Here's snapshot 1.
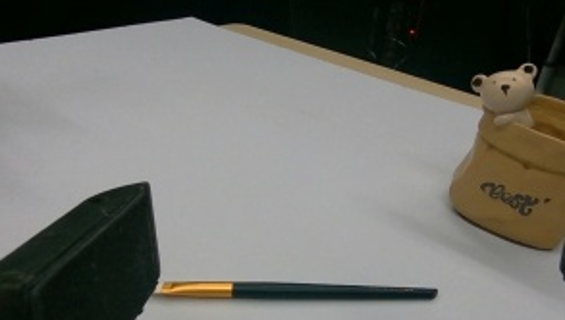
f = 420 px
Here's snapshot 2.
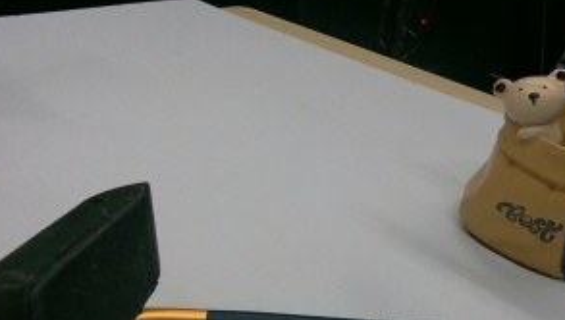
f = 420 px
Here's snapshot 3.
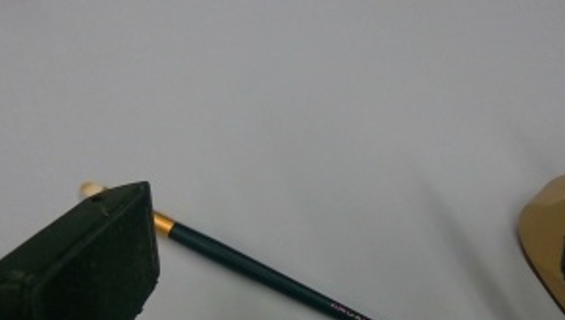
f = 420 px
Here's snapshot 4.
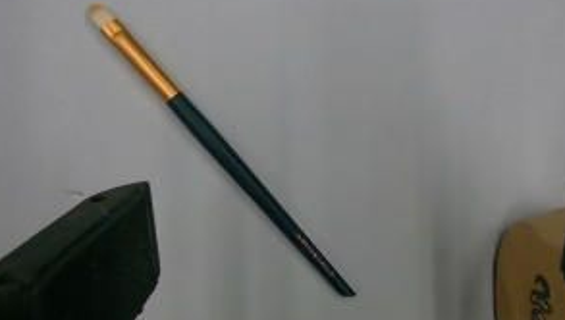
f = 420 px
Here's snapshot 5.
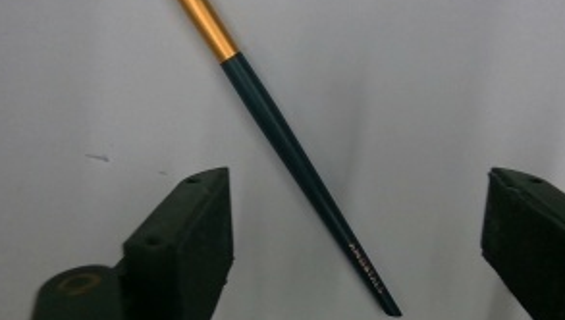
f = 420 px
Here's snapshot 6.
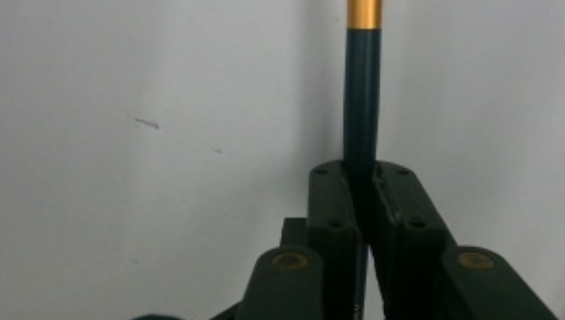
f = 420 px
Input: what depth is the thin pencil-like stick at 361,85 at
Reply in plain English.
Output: The z-distance from the camera to the thin pencil-like stick at 361,85 is 8.2 centimeters.
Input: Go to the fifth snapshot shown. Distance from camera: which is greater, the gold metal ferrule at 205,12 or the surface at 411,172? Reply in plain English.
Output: Of the gold metal ferrule at 205,12 and the surface at 411,172, the one farther from the camera is the surface at 411,172.
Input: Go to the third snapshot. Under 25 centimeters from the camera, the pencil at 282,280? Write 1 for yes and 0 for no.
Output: 1
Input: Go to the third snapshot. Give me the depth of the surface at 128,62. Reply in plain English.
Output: The z-distance from the camera to the surface at 128,62 is 23.4 centimeters.
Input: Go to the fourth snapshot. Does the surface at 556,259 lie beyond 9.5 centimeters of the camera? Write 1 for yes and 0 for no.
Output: 1
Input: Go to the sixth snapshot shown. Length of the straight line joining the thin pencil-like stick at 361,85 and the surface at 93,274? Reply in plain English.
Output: A straight line from the thin pencil-like stick at 361,85 to the surface at 93,274 would be 9.9 centimeters long.
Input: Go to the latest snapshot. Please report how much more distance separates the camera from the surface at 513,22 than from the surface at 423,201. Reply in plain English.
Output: Relative to the surface at 423,201, the surface at 513,22 is further back by 2.7 centimeters.
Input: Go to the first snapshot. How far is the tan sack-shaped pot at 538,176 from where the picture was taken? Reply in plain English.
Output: Relative to the camera, the tan sack-shaped pot at 538,176 sits at a depth of 22.5 centimeters.
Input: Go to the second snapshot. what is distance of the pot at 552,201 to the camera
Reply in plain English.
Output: Looking through the camera, the pot at 552,201 is about 19.7 centimeters away.
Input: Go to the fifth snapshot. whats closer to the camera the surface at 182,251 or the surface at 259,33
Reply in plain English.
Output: Weighing the surface at 182,251 against the surface at 259,33 for camera distance, the nearer is the surface at 182,251.
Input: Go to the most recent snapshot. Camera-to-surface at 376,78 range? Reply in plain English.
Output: Seen from the camera, the surface at 376,78 lies at a depth of 8.3 centimeters.
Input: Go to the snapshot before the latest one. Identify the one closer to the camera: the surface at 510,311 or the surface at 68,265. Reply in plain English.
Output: Of the surface at 510,311 and the surface at 68,265, the one in front from the camera's view is the surface at 68,265.
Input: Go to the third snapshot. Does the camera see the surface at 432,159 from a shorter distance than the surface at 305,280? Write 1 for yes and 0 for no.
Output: 0
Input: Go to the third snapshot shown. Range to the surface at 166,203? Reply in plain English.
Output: From the look of it, the surface at 166,203 is 18.9 centimeters from the camera.
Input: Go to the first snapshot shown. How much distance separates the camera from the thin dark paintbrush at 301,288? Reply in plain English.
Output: The thin dark paintbrush at 301,288 lies at roughly 21.6 centimeters from the camera.
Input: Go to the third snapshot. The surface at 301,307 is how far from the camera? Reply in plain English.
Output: From the lens, the surface at 301,307 is about 16.8 centimeters away.
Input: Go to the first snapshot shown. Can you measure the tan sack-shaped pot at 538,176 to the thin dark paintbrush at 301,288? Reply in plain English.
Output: The actual distance between the tan sack-shaped pot at 538,176 and the thin dark paintbrush at 301,288 is close to 14.8 centimeters.
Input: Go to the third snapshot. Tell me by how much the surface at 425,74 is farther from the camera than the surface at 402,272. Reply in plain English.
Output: The difference in camera distance, the surface at 425,74 minus the surface at 402,272, is 7.4 centimeters.
